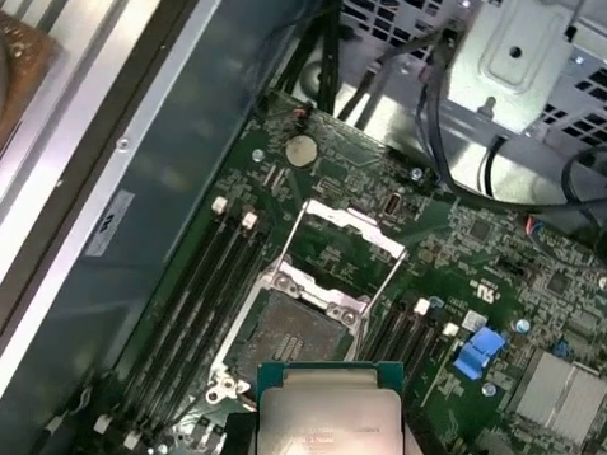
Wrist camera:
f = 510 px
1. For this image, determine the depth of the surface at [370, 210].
320 millimetres
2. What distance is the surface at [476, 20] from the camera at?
245 millimetres
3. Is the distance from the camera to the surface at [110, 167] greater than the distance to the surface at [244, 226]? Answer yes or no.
no
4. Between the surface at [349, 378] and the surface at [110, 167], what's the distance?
105 millimetres
